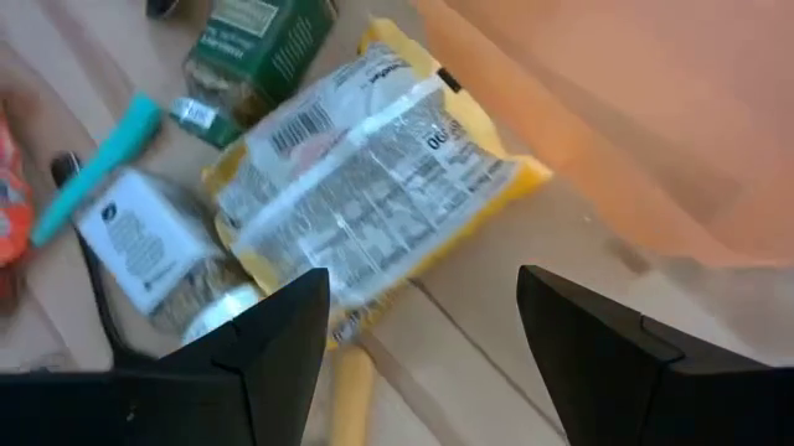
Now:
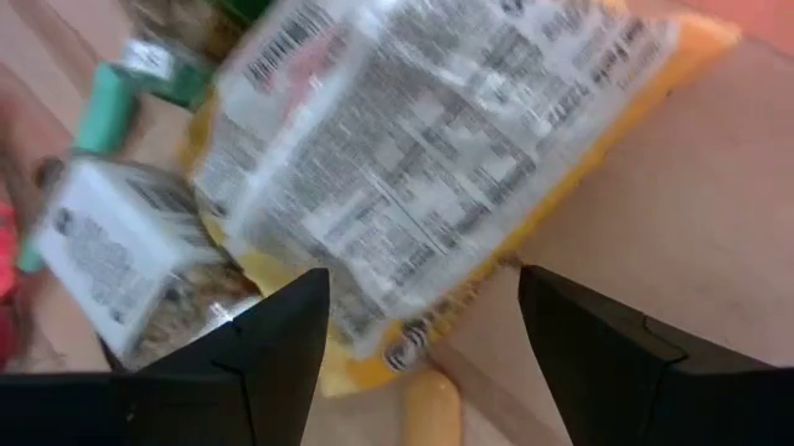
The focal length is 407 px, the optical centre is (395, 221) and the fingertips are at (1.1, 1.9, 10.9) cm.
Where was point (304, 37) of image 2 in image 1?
[314, 130]
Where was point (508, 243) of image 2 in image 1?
[416, 272]
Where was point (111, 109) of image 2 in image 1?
[140, 130]
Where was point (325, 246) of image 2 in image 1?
[308, 258]
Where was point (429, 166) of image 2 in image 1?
[376, 220]
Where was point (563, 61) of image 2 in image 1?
[456, 178]
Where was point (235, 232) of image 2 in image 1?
[243, 240]
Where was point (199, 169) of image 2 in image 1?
[222, 194]
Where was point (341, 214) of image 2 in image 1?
[320, 240]
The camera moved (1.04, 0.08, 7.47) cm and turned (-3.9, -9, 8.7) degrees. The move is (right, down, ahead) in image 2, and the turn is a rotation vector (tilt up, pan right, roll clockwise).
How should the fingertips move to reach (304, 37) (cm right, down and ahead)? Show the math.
Match in image 1: (314, 130)
Lens distortion: small
Without the rotation = (314, 130) rotated by (3.9, 9, -8.7) degrees = (363, 111)
Shift in y = 111 − 37 = 74 px
Pixels from centre = 111 − 221 = -110 px
Depth = (focal length × move down − pixels from centre × move ahead) / shift = (407 × 0.08 − (-110) × 7.47) / 74 = (32.56 − (-821.7)) / 74 = 854.26 / 74 = 11.5 cm
Right of the camera = (x − centre x) × depth / focal length = (304 − 395) × 11.5 / 407 = -2.6 cm
Down from the camera = (y − centre y) × depth / focal length = (37 − 221) × 11.5 / 407 = -5.2 cm
From the fingertips = (right, down, depth) − fingertips = (-2.6, -5.2, 11.5) − (1.1, 1.9, 10.9) = (-3.7, -7.1, 0.6) cm
Between the fingers? no
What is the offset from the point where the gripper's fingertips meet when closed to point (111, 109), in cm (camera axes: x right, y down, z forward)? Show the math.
Match in image 1: (140, 130)
Lens distortion: small
Without the rotation = (140, 130) rotated by (3.9, 9, -8.7) degrees = (207, 142)
Shift in x = 207 − 111 = 96 px
Pixels from centre = 207 − 395 = -188 px
Depth = (focal length × move right − pixels from centre × move ahead) / shift = (407 × 1.04 − (-188) × 7.47) / 96 = (423.28 − (-1404.36)) / 96 = 1827.64 / 96 = 19.0 cm
Right of the camera ≈ -13.4 cm
Down from the camera ≈ -5.3 cm
From the fingertips = (right, down, depth) − fingertips = (-13.4, -5.3, 19.0) − (1.1, 1.9, 10.9) = (-14.5, -7.2, 8.1) cm
Between the fingers? no
